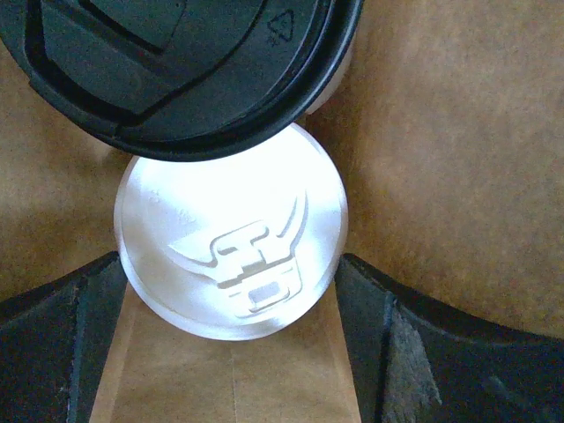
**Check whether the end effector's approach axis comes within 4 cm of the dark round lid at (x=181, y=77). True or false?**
False.

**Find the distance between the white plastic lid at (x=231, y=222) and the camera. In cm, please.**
14.1 cm.

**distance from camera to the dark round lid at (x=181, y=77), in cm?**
10.1 cm.

